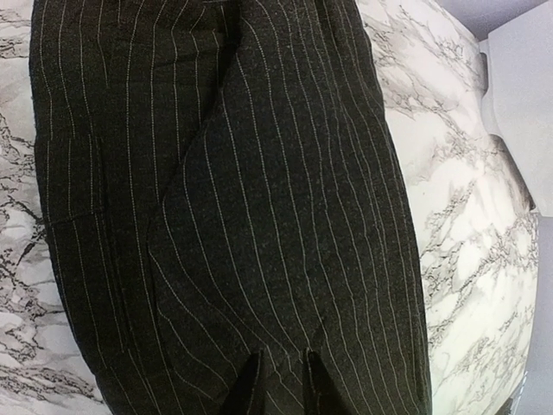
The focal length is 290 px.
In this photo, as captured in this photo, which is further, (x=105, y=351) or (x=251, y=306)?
(x=251, y=306)

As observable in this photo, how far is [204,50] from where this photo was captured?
0.437 ft

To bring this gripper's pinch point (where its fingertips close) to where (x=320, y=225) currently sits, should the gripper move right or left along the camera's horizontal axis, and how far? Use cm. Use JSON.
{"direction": "right", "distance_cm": 2.0}

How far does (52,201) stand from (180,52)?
0.313 ft

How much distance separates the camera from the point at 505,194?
351mm

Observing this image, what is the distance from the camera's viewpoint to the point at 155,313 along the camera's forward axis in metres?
0.122

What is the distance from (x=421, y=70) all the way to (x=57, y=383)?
0.390m

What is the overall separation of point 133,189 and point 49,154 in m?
0.048

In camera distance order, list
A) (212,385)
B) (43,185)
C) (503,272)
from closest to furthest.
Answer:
(43,185) → (212,385) → (503,272)

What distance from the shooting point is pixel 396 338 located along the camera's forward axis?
195 mm

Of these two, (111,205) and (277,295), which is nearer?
(111,205)

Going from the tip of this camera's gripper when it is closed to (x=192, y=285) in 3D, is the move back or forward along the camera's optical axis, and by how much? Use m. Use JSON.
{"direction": "forward", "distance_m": 0.038}

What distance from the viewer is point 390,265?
7.43 inches

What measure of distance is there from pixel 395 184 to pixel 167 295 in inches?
6.17

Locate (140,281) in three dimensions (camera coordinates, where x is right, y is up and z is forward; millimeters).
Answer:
(-64, -31, 119)

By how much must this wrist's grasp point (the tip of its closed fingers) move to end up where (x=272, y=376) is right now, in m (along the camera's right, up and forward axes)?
(-0.006, -0.044, 0.062)

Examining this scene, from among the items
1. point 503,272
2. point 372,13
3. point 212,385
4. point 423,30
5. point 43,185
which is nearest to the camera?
point 43,185

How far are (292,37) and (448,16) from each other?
365 millimetres

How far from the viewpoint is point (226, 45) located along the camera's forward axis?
140 mm

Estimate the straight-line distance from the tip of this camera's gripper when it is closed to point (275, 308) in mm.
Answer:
57

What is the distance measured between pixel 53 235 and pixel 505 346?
0.588 metres

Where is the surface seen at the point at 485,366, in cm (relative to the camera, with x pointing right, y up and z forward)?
(29.9, -22.4, 31.6)

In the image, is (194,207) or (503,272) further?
(503,272)

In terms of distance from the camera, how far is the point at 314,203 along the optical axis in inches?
6.11

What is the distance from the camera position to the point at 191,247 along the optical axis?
0.423 feet

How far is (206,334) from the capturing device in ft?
0.441

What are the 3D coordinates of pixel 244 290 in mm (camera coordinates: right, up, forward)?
(-18, -38, 142)
